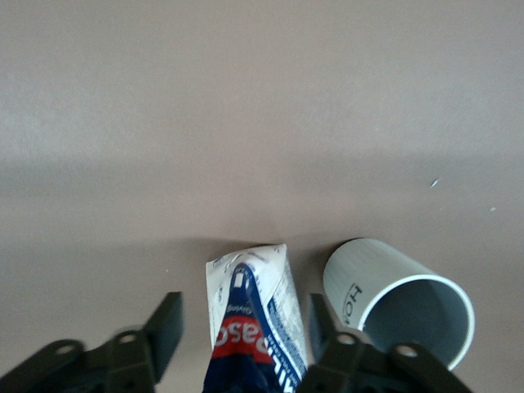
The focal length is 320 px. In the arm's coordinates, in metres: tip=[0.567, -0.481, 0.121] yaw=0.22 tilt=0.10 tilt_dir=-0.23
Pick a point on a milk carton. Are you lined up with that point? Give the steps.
Milk carton: at (252, 326)
Where the gripper would land: (244, 319)
Gap right in the picture ≈ 0.003 m
Gap up in the picture ≈ 0.011 m (measured in the arm's xy plane; from this camera angle, the point appears below the landing spot)
Picture right, in the arm's axes = (cos(yaw), sin(yaw)) = (cos(0.22), sin(0.22)) = (0.976, 0.218)
Picture up, in the arm's axes = (-sin(yaw), cos(yaw)) = (-0.218, 0.976)
Move = gap right · picture right + gap up · picture up = 0.003 · (0.976, 0.218) + 0.011 · (-0.218, 0.976) = (0.001, 0.011) m
Goal = tip + move = (0.567, -0.481) + (0.001, 0.011) = (0.568, -0.470) m
Length of the move = √(0.001² + 0.011²) = 0.011 m
Lined up (within 0.02 m)? 0.011 < 0.02, so yes
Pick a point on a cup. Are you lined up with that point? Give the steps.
Cup: at (399, 304)
Where the gripper would land: (244, 319)
Gap right in the picture ≈ 0.141 m
Gap up in the picture ≈ -0.051 m (measured in the arm's xy plane; from this camera angle, the point appears above the landing spot)
Picture right, in the arm's axes = (cos(yaw), sin(yaw)) = (cos(0.22), sin(0.22)) = (0.976, 0.218)
Picture up, in the arm's axes = (-sin(yaw), cos(yaw)) = (-0.218, 0.976)
Move = gap right · picture right + gap up · picture up = 0.141 · (0.976, 0.218) + (-0.051) · (-0.218, 0.976) = (0.149, -0.019) m
Goal = tip + move = (0.567, -0.481) + (0.149, -0.019) = (0.716, -0.500) m
Length of the move = √(0.149² + (-0.019)²) = 0.150 m
Lined up (within 0.02 m)? 0.150 ≥ 0.02, so no
